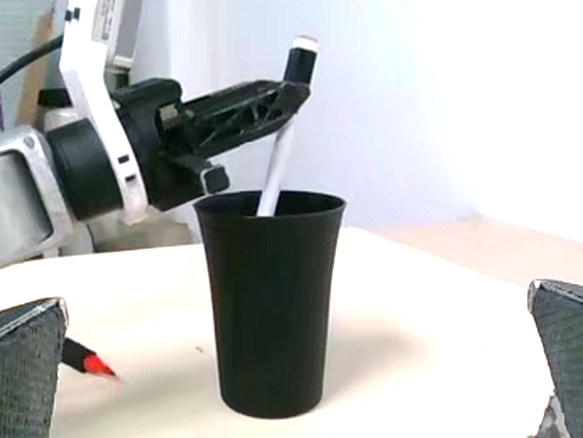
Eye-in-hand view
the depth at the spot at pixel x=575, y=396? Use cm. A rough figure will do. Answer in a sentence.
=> The spot at pixel x=575, y=396 lies at roughly 9 cm from the camera.
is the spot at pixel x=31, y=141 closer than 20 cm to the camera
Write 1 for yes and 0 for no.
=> 0
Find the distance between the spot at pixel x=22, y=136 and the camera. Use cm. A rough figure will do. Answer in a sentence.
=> From the viewpoint of this photo, the spot at pixel x=22, y=136 is 29 cm away.
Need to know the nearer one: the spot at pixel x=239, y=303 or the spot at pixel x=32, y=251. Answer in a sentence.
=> Of the spot at pixel x=239, y=303 and the spot at pixel x=32, y=251, the shallower in depth is the spot at pixel x=32, y=251.
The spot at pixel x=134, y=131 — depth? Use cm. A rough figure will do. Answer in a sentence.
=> Relative to the camera, the spot at pixel x=134, y=131 sits at a depth of 31 cm.
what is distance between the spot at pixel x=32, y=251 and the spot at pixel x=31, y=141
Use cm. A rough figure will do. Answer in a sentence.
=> From the spot at pixel x=32, y=251 to the spot at pixel x=31, y=141 it is 5 cm.
